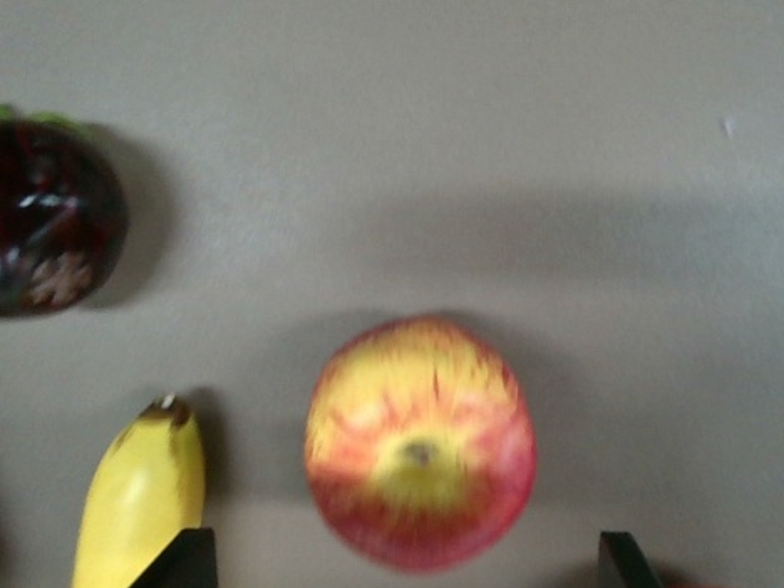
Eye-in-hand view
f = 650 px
> is the gripper right of the dark purple fruit near (x=9, y=216)
(yes/no)
Yes
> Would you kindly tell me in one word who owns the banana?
Unknown
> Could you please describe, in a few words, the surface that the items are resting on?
A plain, greyish flat surface.
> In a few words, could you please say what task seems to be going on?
Possibly picking up fruit with a gripper.
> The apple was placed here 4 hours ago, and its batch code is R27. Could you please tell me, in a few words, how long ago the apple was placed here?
4 hours ago.
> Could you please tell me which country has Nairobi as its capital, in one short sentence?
Nairobi is the capital of Kenya.
